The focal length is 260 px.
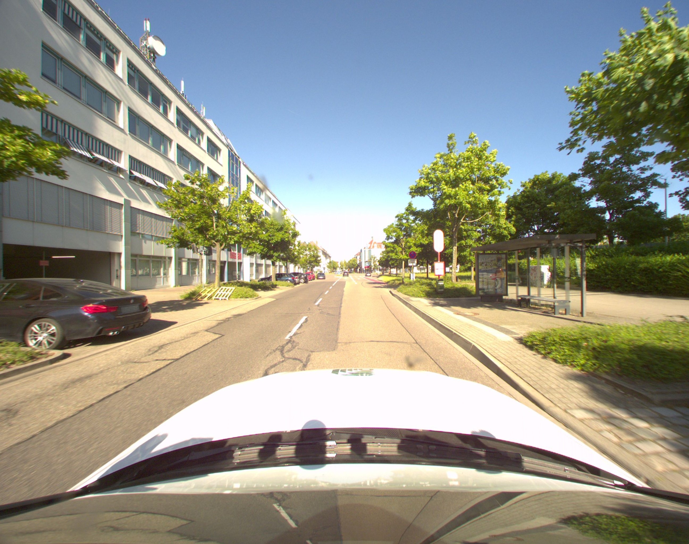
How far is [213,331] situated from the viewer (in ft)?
22.0

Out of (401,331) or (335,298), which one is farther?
(335,298)

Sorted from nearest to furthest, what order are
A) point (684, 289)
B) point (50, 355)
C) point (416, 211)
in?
point (50, 355)
point (684, 289)
point (416, 211)

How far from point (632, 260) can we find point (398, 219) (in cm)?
1724

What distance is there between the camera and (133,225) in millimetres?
19471

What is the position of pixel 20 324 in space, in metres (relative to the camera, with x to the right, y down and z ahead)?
(-6.64, 1.08, 5.20)

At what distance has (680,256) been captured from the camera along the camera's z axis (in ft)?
37.0

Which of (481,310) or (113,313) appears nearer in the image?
(113,313)

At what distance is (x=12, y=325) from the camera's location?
521 centimetres

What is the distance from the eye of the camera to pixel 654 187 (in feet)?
58.5

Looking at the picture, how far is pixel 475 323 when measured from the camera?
6.57 m

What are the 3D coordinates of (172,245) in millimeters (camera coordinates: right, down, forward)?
(-14088, -1934, 20546)

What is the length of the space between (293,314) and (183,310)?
461 centimetres

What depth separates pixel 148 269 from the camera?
21270mm

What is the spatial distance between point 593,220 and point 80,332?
2878 centimetres

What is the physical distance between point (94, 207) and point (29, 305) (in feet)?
51.9

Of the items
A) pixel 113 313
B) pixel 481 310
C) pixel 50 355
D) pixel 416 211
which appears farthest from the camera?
pixel 416 211

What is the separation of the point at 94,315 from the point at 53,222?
14546mm

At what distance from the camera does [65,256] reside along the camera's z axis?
1832 centimetres

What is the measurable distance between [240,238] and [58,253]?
47.0 feet

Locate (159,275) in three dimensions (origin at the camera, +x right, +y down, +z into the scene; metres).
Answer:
(-16.60, 0.44, 22.59)

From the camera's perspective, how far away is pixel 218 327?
289 inches

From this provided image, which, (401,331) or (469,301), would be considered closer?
(401,331)
